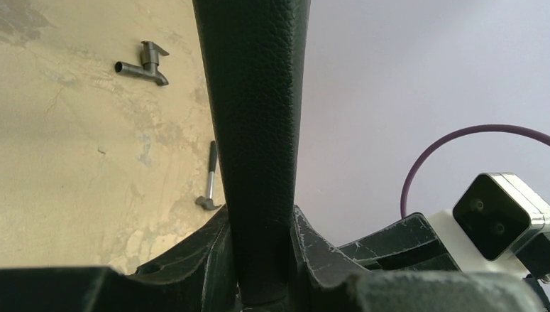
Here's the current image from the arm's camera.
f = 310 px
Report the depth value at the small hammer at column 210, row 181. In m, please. 0.649 metres.
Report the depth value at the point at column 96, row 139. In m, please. 0.444 metres.
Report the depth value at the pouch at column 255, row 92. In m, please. 0.079 metres.
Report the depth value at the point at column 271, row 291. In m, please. 0.124 metres.
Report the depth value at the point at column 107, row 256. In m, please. 0.414 metres.
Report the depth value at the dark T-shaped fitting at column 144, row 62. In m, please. 0.558 metres.
